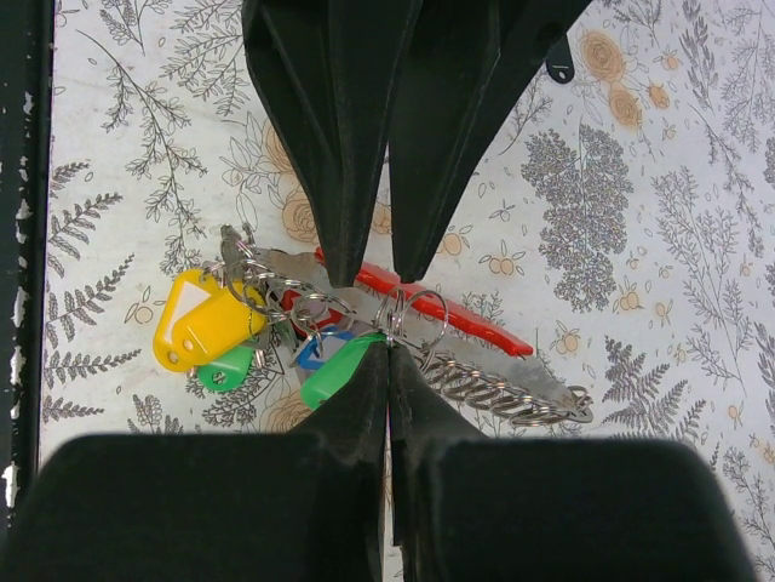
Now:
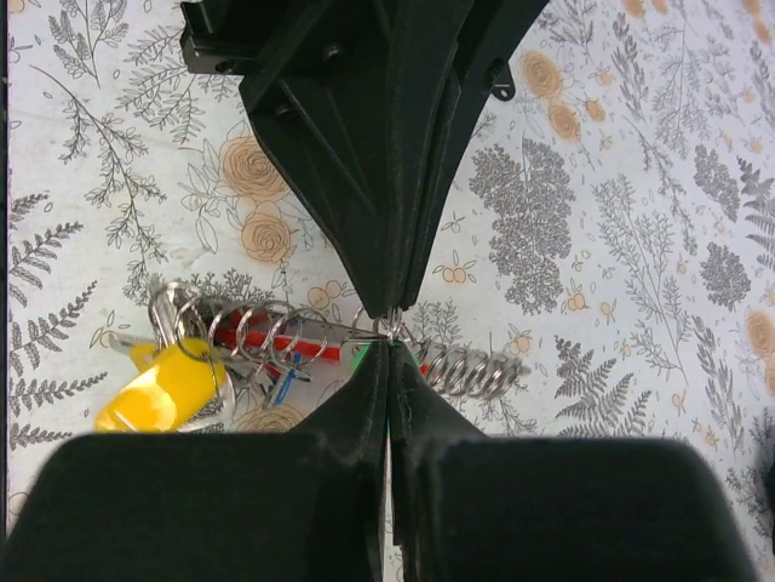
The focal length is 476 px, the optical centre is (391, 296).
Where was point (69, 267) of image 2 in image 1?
[107, 239]
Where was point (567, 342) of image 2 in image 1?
[617, 343]
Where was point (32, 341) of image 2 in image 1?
[67, 313]
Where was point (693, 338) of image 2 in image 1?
[754, 347]
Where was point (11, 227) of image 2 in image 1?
[52, 195]
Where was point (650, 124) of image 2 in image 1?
[718, 113]
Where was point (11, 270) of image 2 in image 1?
[50, 240]
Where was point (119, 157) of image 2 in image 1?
[161, 127]
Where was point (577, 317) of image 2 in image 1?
[629, 317]
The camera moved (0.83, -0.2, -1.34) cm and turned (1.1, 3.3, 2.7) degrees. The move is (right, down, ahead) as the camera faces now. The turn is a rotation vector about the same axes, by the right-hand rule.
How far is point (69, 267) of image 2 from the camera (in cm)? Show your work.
Same point in image 1: (107, 239)
Lens distortion: small
Without the rotation = (107, 239) rotated by (-1.1, -3.3, -2.7) degrees = (67, 261)
Disparity in y = 261 − 267 = -6 px, too small to triangulate
Depth by eye ≈ 21.5 cm
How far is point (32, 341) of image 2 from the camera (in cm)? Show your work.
Same point in image 1: (67, 313)
Lens distortion: small
Without the rotation = (67, 313) rotated by (-1.1, -3.3, -2.7) degrees = (26, 340)
Disparity in x = 26 − 32 = -6 px, too small to triangulate
Depth by eye ≈ 20.4 cm
